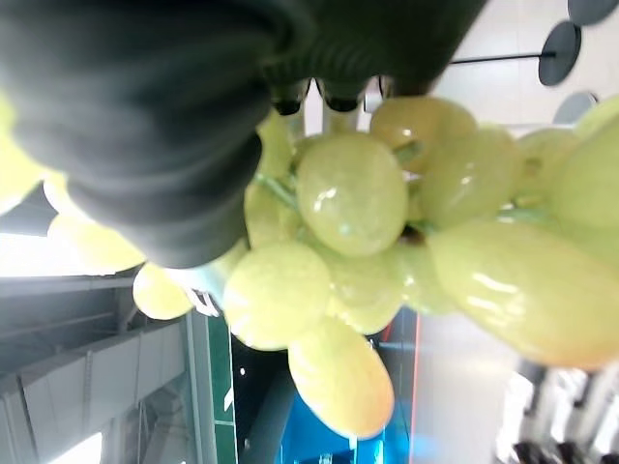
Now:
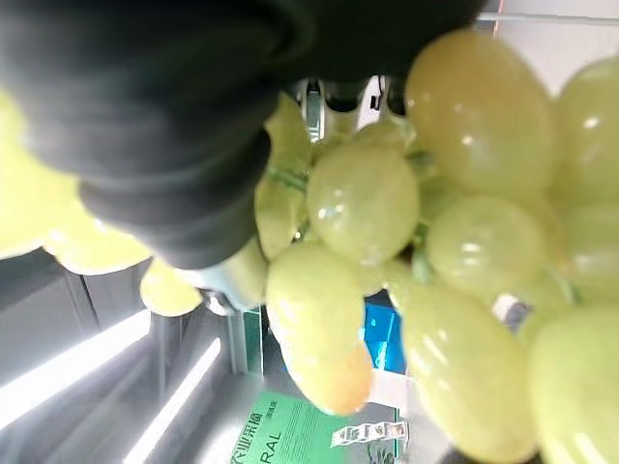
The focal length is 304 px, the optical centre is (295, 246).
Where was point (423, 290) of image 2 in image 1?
moved
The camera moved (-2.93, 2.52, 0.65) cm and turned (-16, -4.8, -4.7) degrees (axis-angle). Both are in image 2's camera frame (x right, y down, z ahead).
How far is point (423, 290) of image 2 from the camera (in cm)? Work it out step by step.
Same point in image 1: it moved, so can't triangulate
Depth by eye ≈ 8.3 cm
